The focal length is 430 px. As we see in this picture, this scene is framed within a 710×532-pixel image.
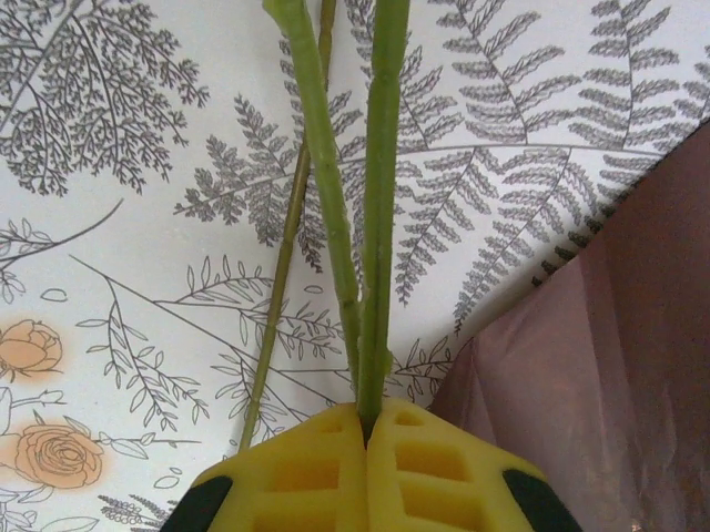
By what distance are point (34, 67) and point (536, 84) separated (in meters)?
0.118

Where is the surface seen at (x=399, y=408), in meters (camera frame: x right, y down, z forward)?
(0.008, 0.028, 0.086)

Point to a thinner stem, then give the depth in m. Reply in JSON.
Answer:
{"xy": [283, 266], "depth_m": 0.117}

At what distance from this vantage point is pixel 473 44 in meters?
0.100

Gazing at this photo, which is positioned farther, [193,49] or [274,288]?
[274,288]

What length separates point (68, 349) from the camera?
4.90 inches

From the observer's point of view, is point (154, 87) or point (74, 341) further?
point (74, 341)

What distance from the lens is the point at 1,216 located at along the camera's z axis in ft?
0.364

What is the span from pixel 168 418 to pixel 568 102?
0.144 m

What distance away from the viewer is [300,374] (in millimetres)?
129

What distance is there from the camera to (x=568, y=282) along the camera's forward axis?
0.387 feet

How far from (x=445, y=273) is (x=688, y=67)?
0.076 meters

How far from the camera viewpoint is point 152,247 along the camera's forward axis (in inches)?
4.52

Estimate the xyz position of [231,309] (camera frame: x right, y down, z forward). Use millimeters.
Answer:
(-36, 12, 121)

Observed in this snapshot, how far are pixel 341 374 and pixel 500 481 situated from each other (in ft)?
0.241

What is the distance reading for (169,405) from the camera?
13.2cm

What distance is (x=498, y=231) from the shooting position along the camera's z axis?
115 millimetres

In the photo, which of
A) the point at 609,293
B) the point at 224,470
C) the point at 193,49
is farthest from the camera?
the point at 609,293

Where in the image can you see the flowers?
(368, 222)
